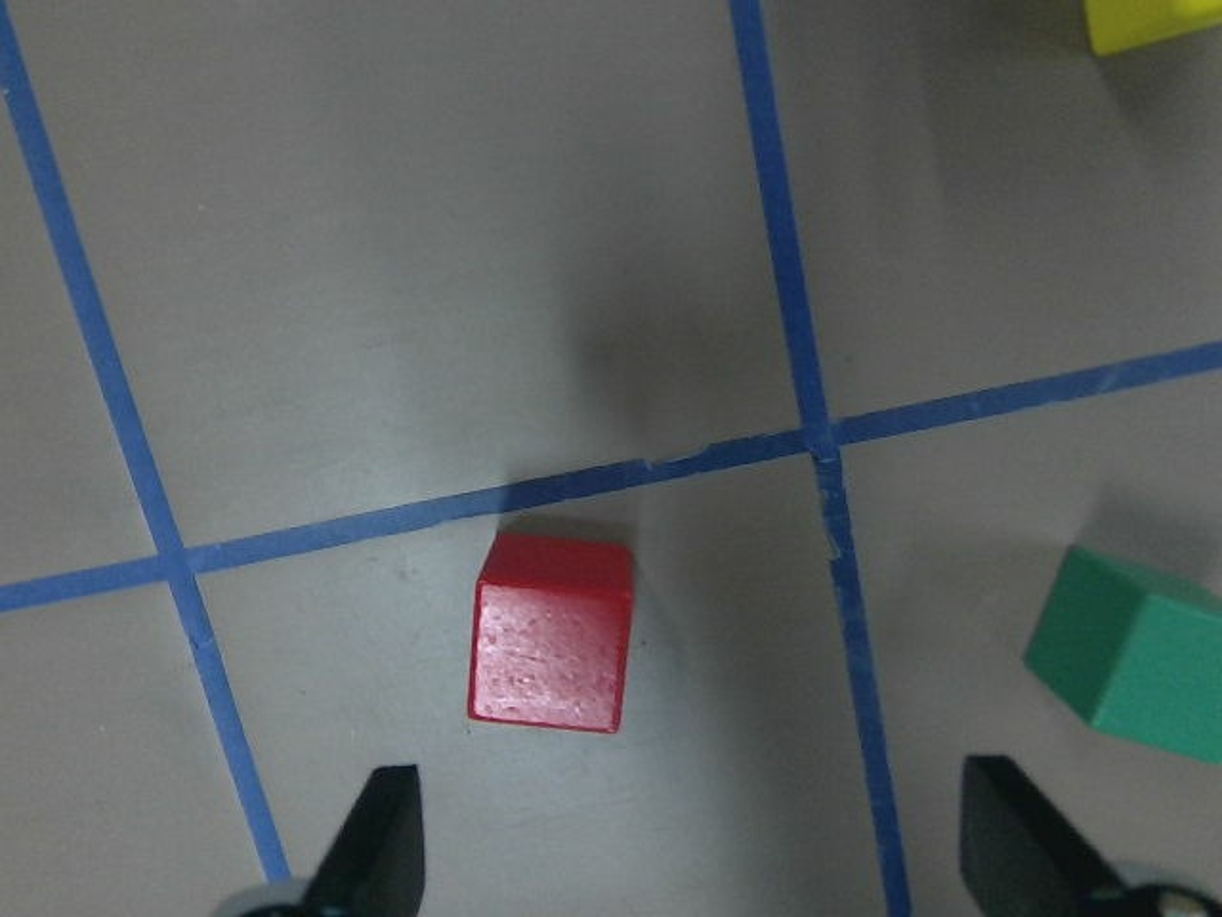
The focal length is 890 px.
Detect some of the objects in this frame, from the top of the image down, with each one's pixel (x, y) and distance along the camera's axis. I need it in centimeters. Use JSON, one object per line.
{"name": "red block", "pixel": [552, 623], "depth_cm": 27.6}
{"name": "green block", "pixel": [1135, 650], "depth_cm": 27.9}

